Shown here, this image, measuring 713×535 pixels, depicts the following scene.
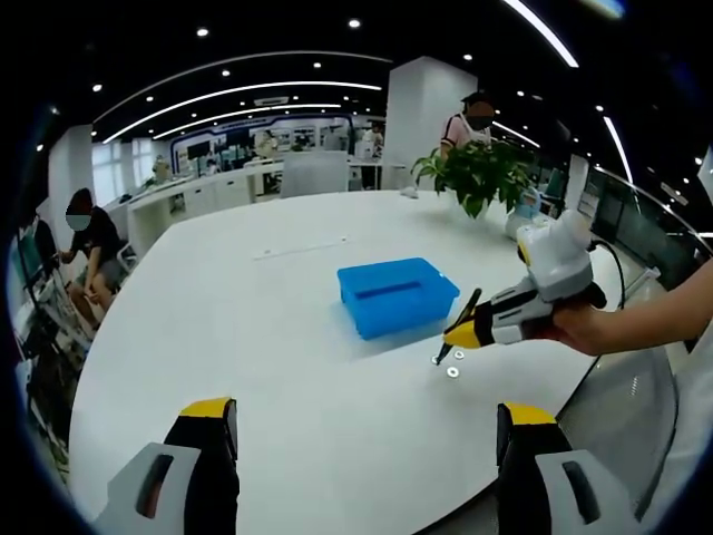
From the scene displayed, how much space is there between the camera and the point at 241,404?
0.232 meters

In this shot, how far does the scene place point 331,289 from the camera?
0.432 meters

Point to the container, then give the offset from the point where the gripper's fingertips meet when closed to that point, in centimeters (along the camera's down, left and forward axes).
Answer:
[396, 293], offset (-4.7, -4.7, 30.8)

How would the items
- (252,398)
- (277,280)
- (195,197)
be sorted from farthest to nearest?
1. (195,197)
2. (277,280)
3. (252,398)

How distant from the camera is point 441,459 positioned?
0.192 m

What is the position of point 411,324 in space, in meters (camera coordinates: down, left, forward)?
(0.058, -0.067, 0.354)

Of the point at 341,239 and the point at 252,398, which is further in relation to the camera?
the point at 341,239

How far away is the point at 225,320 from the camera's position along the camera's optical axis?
0.346 m

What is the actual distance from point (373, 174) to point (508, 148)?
3204 mm

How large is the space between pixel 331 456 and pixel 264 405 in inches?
3.98

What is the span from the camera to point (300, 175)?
1.350 meters

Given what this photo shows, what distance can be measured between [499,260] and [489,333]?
1.473 feet

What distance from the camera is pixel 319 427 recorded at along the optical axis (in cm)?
22.3

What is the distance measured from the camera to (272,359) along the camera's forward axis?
294 millimetres

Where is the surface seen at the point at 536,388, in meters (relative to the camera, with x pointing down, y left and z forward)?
(0.147, -0.245, 0.255)

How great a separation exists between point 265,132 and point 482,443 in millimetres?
5826

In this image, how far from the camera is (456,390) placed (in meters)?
0.266

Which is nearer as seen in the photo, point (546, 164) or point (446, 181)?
point (446, 181)
